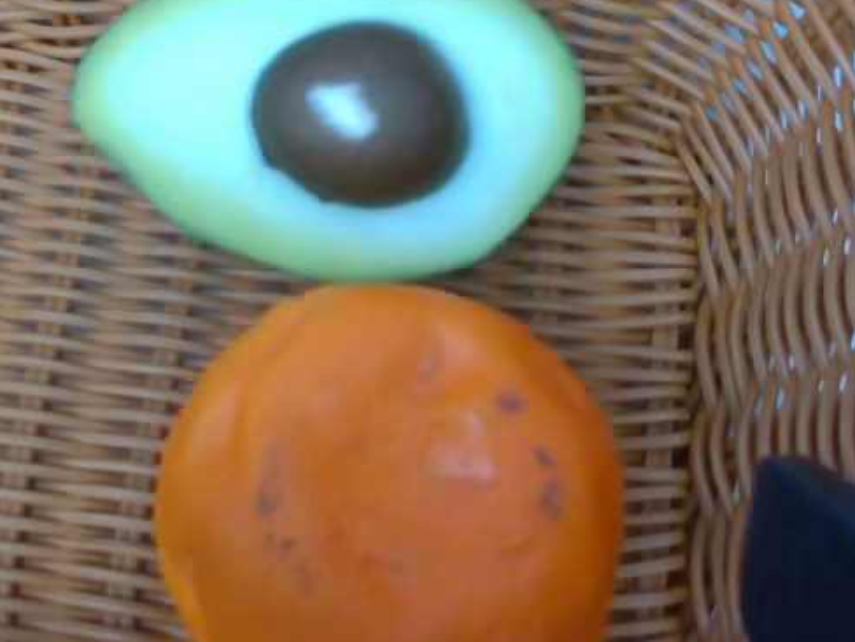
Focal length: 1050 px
<question>Follow the gripper's pointing line: does it get within 0.05 m of the halved avocado?</question>
<answer>Yes.</answer>
<question>What's the distance from my viewpoint to the halved avocado? Answer in a sentence.</question>
<answer>Relative to the camera, the halved avocado sits at a depth of 0.177 m.</answer>
<question>Are you pointing at the orange closely enough that the miss is under 0.04 m?</question>
<answer>Yes.</answer>
<question>What is the forward (approach-axis) distance from the jaw tips to the orange? Answer in a sentence.</question>
<answer>The along-axis distance from the fingertips to the orange works out to 0.029 m.</answer>
